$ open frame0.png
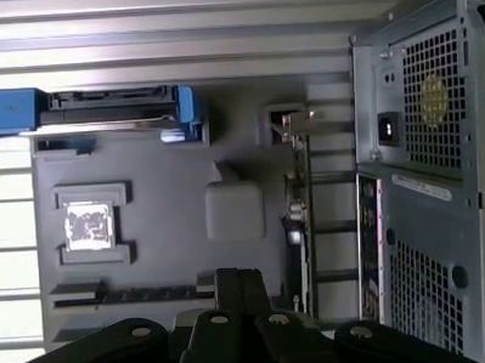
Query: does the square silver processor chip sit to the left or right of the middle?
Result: Left.
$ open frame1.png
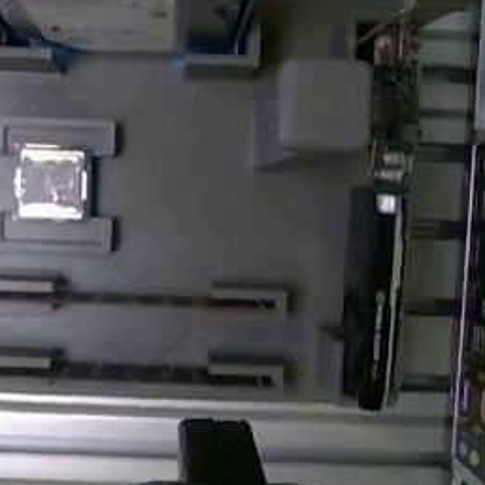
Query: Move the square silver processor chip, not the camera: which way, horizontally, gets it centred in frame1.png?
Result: Right.
